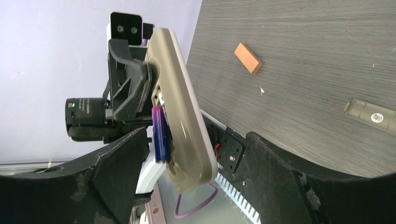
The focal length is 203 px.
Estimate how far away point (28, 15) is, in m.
0.471
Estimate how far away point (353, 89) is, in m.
0.258
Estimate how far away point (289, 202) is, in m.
0.079
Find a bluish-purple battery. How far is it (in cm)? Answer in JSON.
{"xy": [159, 133], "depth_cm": 14.7}
